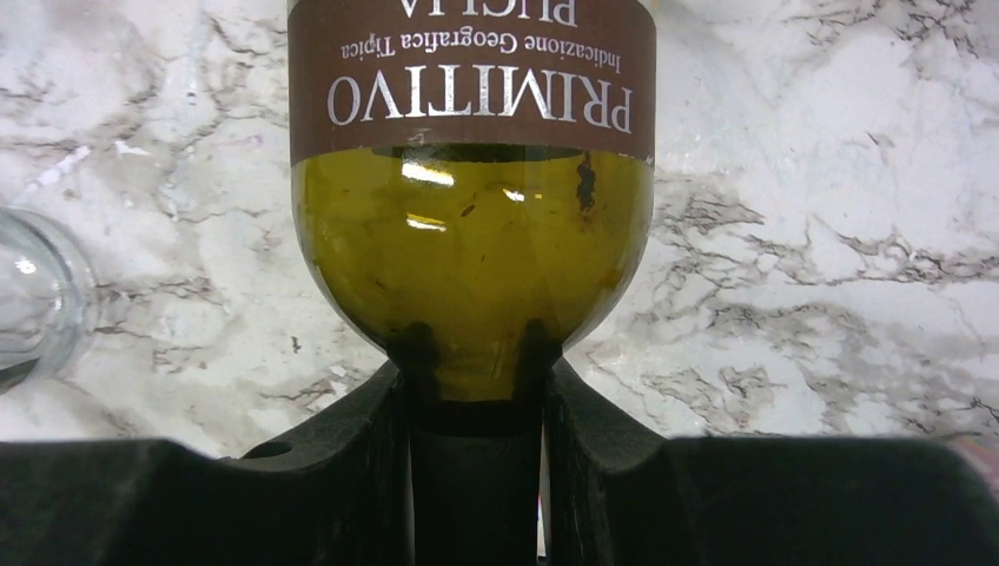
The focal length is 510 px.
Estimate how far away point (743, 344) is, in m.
0.265
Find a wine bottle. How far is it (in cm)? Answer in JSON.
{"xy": [472, 103], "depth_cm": 7.4}
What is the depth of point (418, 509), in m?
0.106
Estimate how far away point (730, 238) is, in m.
0.257
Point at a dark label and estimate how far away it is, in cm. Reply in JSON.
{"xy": [421, 71], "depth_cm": 7.3}
